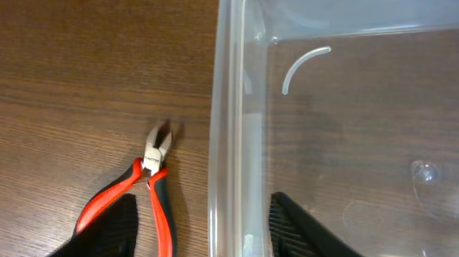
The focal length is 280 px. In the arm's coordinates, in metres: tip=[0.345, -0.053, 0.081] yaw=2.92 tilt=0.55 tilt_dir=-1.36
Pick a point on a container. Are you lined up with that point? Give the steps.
Container: at (361, 143)
Spot straight below the gripper: (239, 165)
Error right in the image ≈ 0.073 m
Error up in the image ≈ 0.016 m
Image right, in the arm's axes = (cos(yaw), sin(yaw)) = (cos(2.92), sin(2.92)) = (-0.976, 0.220)
Image up, in the arm's axes = (-sin(yaw), cos(yaw)) = (-0.220, -0.976)
Move = error right · image right + error up · image up = 0.073 · (-0.976, 0.220) + 0.016 · (-0.220, -0.976) = (-0.075, 0.000) m
Target = tip + move = (0.345, -0.053) + (-0.075, 0.000) = (0.270, -0.053) m
Distance to move = √((-0.075)² + 0.000²) = 0.075 m
Lined up (within 0.02 m)? 0.075 ≥ 0.02, so no
